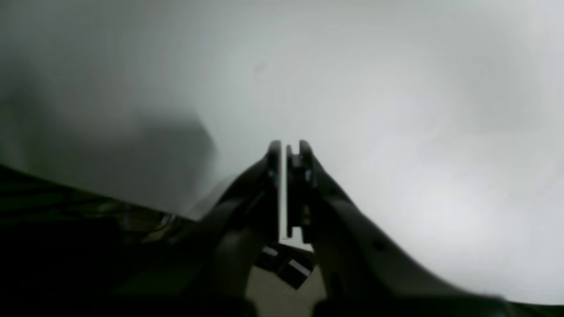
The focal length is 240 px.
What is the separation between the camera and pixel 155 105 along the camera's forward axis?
0.188 meters

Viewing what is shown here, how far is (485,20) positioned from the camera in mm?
180

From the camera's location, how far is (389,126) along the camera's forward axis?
18.1 centimetres

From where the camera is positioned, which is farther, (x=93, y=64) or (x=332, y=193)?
(x=93, y=64)

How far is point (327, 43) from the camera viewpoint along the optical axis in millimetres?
183

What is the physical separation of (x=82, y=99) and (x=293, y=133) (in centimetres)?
17.2

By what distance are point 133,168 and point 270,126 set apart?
113 millimetres

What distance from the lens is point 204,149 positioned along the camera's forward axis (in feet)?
0.607

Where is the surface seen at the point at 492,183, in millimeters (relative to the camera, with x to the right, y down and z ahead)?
(156, 17, 180)

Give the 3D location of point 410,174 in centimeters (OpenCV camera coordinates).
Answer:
(9.3, 1.0, 18.1)

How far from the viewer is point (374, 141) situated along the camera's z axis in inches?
7.15

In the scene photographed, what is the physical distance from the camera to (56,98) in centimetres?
19.0

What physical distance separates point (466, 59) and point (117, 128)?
0.276 meters

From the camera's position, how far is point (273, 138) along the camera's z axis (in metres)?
0.183

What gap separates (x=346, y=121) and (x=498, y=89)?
0.118 metres

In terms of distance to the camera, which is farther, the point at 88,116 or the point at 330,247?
the point at 88,116

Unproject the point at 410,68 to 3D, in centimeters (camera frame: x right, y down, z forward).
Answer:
(9.4, -7.1, 18.1)

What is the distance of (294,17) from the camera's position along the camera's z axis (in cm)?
18.4

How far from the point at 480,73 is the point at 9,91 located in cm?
37.2

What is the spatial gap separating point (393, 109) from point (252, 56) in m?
0.115

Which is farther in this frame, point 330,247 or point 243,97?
point 243,97
